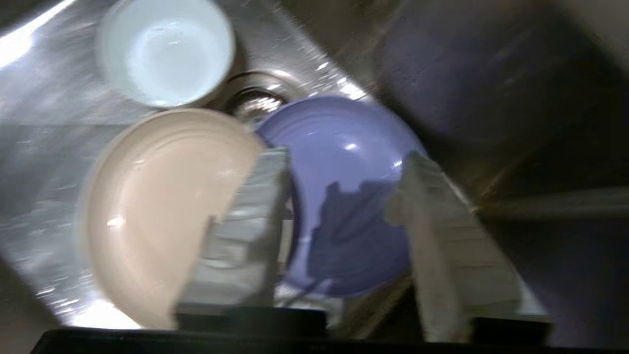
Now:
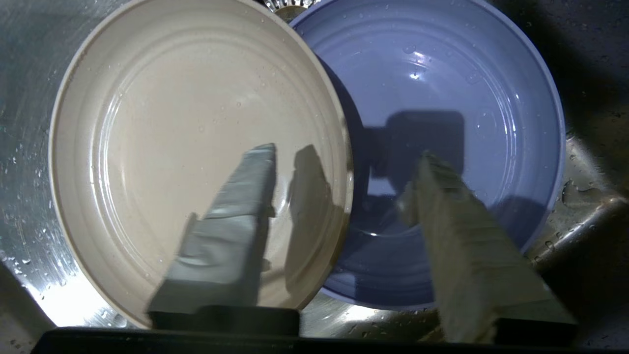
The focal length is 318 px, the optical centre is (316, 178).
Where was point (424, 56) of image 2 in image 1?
[342, 140]
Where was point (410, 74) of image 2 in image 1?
[335, 151]
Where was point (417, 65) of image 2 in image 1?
[339, 146]
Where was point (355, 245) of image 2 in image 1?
[314, 262]
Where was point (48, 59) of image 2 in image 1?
[94, 159]
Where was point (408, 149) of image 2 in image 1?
[340, 196]
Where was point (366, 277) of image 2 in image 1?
[323, 283]
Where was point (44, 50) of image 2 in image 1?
[92, 153]
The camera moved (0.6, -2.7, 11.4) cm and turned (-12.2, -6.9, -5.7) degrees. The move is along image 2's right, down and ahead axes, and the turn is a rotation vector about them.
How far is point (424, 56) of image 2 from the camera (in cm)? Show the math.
Match in image 1: (342, 140)
Lens distortion: small
With the camera's turn undone = (342, 140) rotated by (12.2, 6.9, 5.7) degrees = (391, 72)
Parallax in x = 391 - 424 = -33 px
Pixels from centre = 391 - 316 = 75 px
Depth = (focal length × move right - pixels from centre × move ahead) / parallax = (318 × 0.6 - 75 × 11.4) / (-33) = (190.8 - 855) / (-33) = -664.2 / (-33) = 20.1 cm
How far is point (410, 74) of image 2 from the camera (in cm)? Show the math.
Match in image 1: (335, 151)
Lens distortion: small
With the camera's turn undone = (335, 151) rotated by (12.2, 6.9, 5.7) degrees = (382, 84)
Parallax in x = 382 - 410 = -28 px
Pixels from centre = 382 - 316 = 66 px
Depth = (focal length × move right - pixels from centre × move ahead) / parallax = (318 × 0.6 - 66 × 11.4) / (-28) = (190.8 - 752.4) / (-28) = -561.6 / (-28) = 20.1 cm
